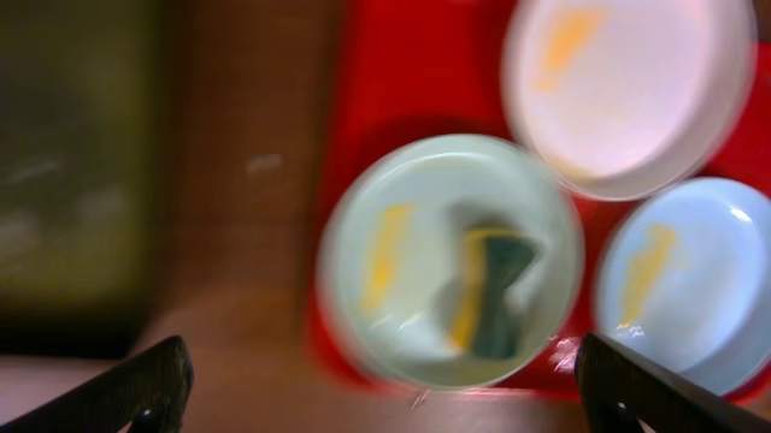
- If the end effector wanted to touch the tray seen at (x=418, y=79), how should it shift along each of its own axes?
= right by 2.4 cm, up by 3.7 cm, forward by 22.7 cm
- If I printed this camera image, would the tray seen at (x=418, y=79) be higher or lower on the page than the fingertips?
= higher
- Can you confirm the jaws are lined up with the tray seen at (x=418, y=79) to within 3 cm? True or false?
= false
